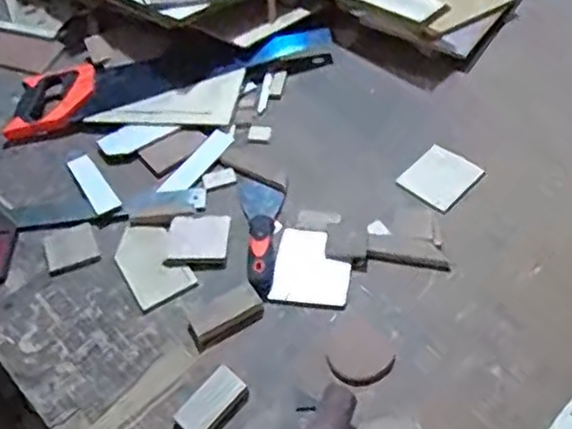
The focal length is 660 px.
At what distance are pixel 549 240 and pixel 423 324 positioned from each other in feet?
0.648

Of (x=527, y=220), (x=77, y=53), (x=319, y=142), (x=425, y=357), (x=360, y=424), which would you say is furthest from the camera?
(x=77, y=53)

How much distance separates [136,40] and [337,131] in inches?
15.63

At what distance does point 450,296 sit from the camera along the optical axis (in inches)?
30.69

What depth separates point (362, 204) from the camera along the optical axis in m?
0.863

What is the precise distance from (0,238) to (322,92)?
1.661 ft

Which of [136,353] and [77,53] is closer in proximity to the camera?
[136,353]

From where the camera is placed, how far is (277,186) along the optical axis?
90.4 centimetres

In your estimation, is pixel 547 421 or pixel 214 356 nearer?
pixel 547 421

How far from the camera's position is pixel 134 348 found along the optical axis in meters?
0.774

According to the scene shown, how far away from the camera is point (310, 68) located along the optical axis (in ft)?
3.441

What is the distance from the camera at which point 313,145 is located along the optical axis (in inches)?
37.00

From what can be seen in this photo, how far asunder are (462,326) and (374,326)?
0.101 m

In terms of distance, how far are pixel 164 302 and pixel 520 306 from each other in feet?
1.388

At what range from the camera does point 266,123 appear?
38.74 inches

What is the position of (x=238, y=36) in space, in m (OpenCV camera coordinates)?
(-0.075, -0.283, 1.046)

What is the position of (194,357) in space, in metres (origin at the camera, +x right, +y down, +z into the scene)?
(-0.106, 0.164, 0.755)

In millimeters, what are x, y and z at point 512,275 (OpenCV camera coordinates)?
(272, 73, 784)

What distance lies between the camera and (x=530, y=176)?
0.865 m

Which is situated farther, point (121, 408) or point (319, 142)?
point (319, 142)

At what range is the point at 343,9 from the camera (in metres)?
1.082

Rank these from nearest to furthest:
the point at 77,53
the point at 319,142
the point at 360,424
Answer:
the point at 360,424
the point at 319,142
the point at 77,53

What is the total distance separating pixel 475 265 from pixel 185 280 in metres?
0.358
